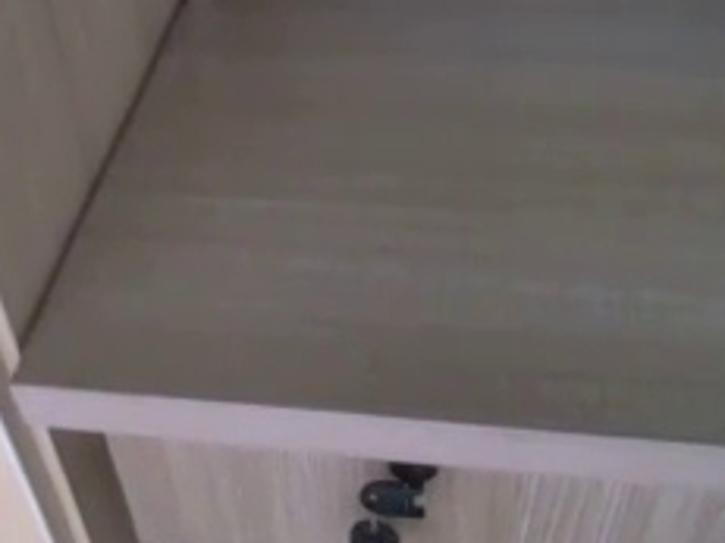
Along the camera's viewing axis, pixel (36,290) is 18.1 in out.
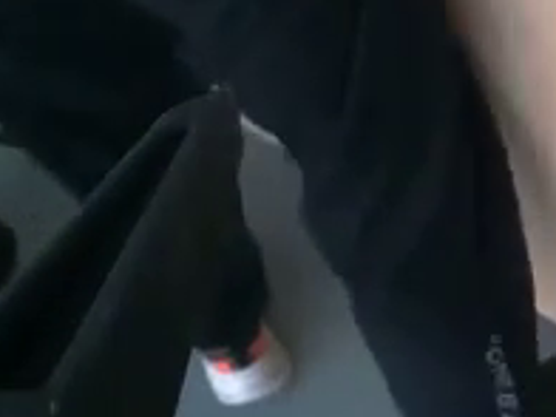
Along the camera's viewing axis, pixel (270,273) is 46.5 in out.
